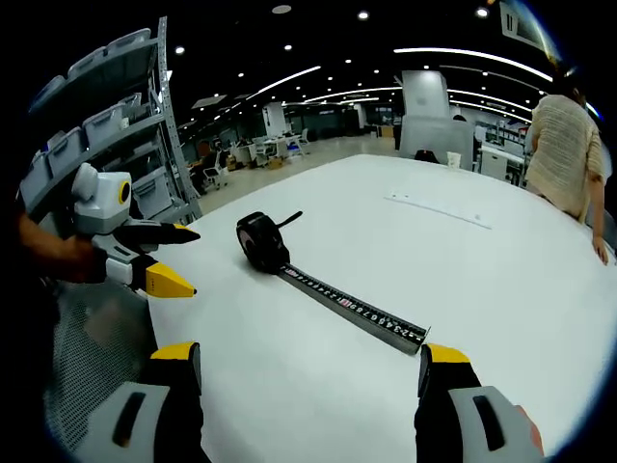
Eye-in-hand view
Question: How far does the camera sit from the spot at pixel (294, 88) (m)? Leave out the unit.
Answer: 4.64

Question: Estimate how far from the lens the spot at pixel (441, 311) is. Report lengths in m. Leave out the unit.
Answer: 0.20

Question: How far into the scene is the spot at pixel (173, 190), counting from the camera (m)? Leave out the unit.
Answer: 1.25

